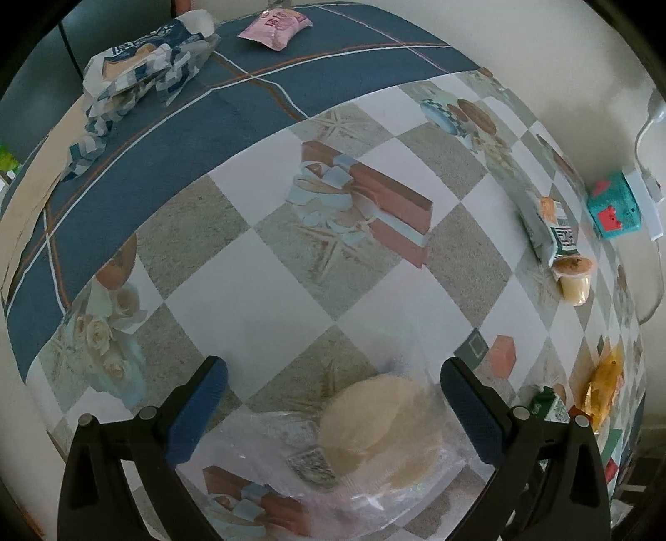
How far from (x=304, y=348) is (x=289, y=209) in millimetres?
68

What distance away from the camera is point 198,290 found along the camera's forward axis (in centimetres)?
10.7

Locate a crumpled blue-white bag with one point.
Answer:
(140, 70)

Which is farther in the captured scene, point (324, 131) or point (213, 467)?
point (324, 131)

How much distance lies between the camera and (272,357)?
108mm

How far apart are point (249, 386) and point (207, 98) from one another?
18.7 cm

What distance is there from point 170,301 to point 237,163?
81 mm

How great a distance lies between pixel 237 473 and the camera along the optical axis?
0.302 feet

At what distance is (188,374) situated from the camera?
98 millimetres

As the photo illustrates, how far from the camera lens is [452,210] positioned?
0.473 feet

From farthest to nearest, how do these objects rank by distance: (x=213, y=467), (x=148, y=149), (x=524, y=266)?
1. (x=524, y=266)
2. (x=148, y=149)
3. (x=213, y=467)

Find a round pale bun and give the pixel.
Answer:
(378, 429)

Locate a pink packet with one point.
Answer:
[276,26]

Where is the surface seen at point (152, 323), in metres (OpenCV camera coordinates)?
(-0.085, 0.018, 0.099)

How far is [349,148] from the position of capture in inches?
5.46

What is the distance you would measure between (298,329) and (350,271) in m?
0.04

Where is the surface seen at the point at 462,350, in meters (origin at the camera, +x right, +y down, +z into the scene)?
(0.073, 0.036, 0.126)

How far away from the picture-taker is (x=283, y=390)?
10.5 cm

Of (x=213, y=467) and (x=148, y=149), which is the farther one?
(x=148, y=149)

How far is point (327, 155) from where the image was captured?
0.442 feet
